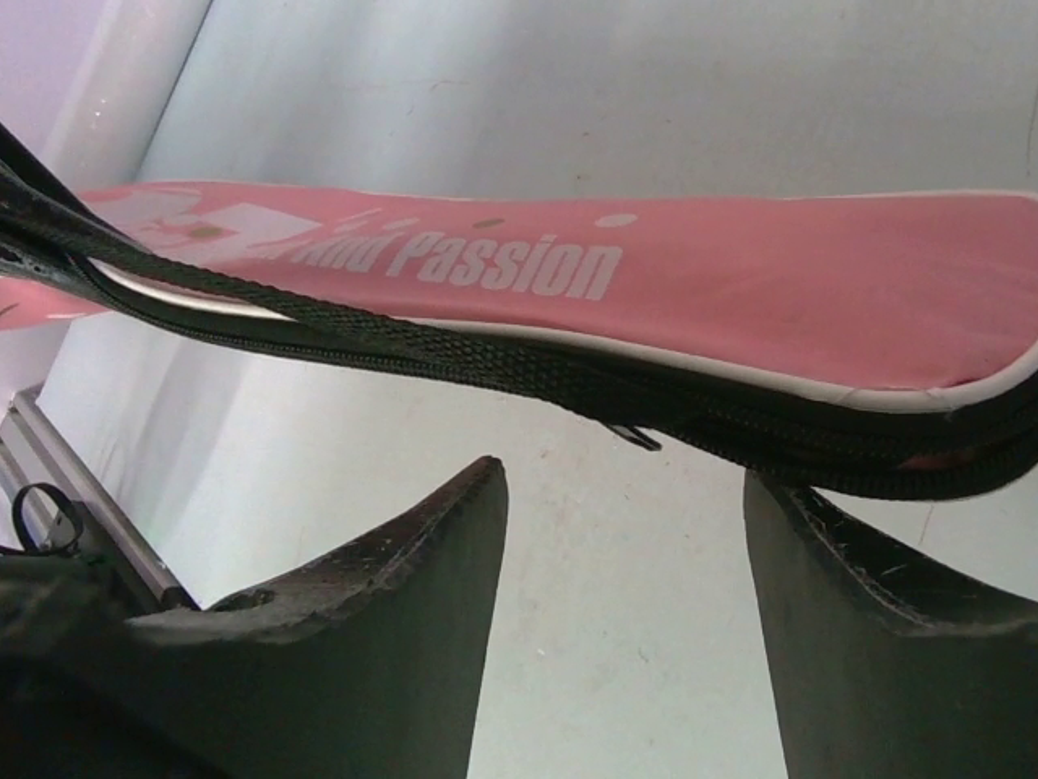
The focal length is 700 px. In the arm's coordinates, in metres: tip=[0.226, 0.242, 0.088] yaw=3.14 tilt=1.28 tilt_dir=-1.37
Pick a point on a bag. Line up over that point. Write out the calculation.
Bag: pixel (845, 340)
Spot straight below the gripper: (775, 520)
Gap right in the picture ≈ 0.056 m
Gap up in the picture ≈ 0.009 m
Picture right, in the arm's axes = (cos(yaw), sin(yaw)) = (cos(3.14), sin(3.14)) = (-1.000, 0.002)
Picture up, in the arm's axes = (-sin(yaw), cos(yaw)) = (-0.002, -1.000)
Move = gap right * picture right + gap up * picture up = 0.056 * (-1.000, 0.002) + 0.009 * (-0.002, -1.000) = (-0.056, -0.009) m
Target = tip + move = (0.226, 0.242) + (-0.056, -0.009) = (0.170, 0.233) m
Distance to move = sqrt((-0.056)^2 + (-0.009)^2) = 0.057 m
Lined up already (within 0.02 m)? 0.057 >= 0.02, so no
